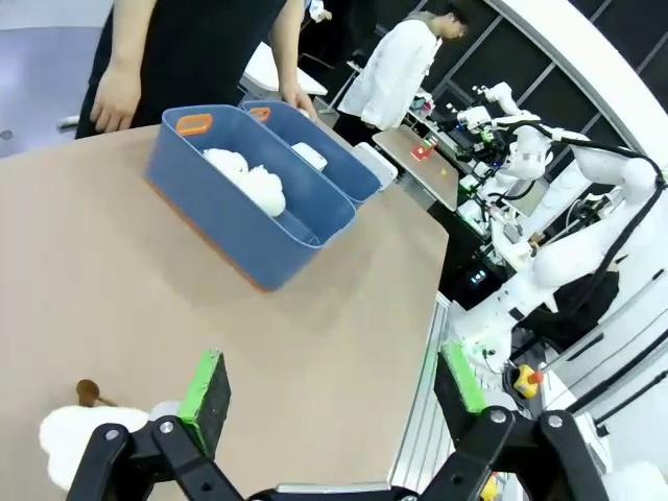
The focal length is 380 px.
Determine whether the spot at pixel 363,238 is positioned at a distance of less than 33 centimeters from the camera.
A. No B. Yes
A.
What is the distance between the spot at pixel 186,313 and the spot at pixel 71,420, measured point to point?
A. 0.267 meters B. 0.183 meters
B.
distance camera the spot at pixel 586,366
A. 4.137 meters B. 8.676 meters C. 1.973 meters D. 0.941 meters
C.
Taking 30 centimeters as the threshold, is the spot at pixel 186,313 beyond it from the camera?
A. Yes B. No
A.
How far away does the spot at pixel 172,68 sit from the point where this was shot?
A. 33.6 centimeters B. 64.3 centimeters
B.
